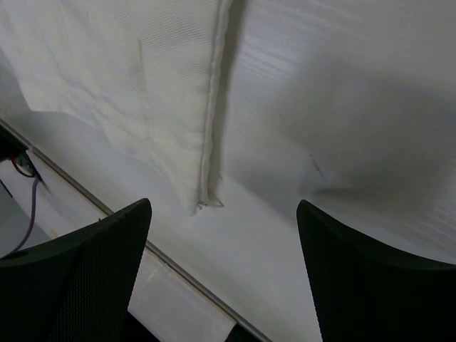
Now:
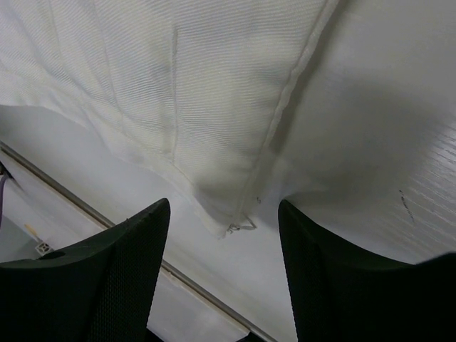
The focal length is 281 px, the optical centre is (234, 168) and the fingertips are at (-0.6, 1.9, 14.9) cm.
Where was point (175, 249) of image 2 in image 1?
[173, 240]
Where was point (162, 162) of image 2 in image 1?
[146, 149]
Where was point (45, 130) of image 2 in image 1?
[69, 134]
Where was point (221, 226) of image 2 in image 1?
[191, 202]
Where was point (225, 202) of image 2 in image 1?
[190, 179]
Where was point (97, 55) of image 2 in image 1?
[95, 64]
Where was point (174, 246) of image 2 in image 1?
[173, 237]
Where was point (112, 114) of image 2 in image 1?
[110, 112]
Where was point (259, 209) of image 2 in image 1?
[223, 187]
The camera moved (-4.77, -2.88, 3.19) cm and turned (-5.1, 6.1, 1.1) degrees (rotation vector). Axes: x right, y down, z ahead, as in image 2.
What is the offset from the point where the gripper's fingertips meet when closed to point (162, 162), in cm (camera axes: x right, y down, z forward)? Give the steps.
In image 1: (146, 149)
Lens distortion: small
Corrected for the turn = (146, 149) rotated by (5.1, -6.1, -1.1) degrees = (110, 124)
Parallax in x = 110 − 162 = -52 px
Pixels from centre = 110 − 234 = -124 px
Depth = (focal length × move right − pixels from centre × move ahead) ÷ parallax = (281 × (-4.77) − (-124) × 3.19) ÷ (-52) = (-1340.37 − (-395.56)) ÷ (-52) = -944.81 ÷ (-52) = 18.2 cm
Right of the camera = (x − centre x) × depth ÷ focal length = (162 − 234) × 18.2 ÷ 281 = -4.7 cm
Down from the camera = (y − centre y) × depth ÷ focal length = (162 − 168) × 18.2 ÷ 281 = -0.4 cm
From the fingertips = (right, down, depth) − fingertips = (-4.7, -0.4, 18.2) − (-0.6, 1.9, 14.9) = (-4.1, -2.3, 3.3) cm
Is that point where the fingertips would close? no
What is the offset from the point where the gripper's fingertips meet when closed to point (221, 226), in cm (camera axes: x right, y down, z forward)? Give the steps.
In image 1: (191, 202)
Lens distortion: small
Corrected for the turn = (191, 202) rotated by (5.1, -6.1, -1.1) degrees = (161, 178)
Parallax in x = 161 − 221 = -60 px
Pixels from centre = 161 − 234 = -73 px
Depth = (focal length × move right − pixels from centre × move ahead) ÷ parallax = (281 × (-4.77) − (-73) × 3.19) ÷ (-60) = (-1340.37 − (-232.87)) ÷ (-60) = -1107.5 ÷ (-60) = 18.5 cm
Right of the camera = (x − centre x) × depth ÷ focal length = (221 − 234) × 18.5 ÷ 281 = -0.9 cm
Down from the camera = (y − centre y) × depth ÷ focal length = (226 − 168) × 18.5 ÷ 281 = 3.8 cm
From the fingertips = (right, down, depth) − fingertips = (-0.9, 3.8, 18.5) − (-0.6, 1.9, 14.9) = (-0.3, 1.9, 3.6) cm
Is that point where the fingertips would close? no
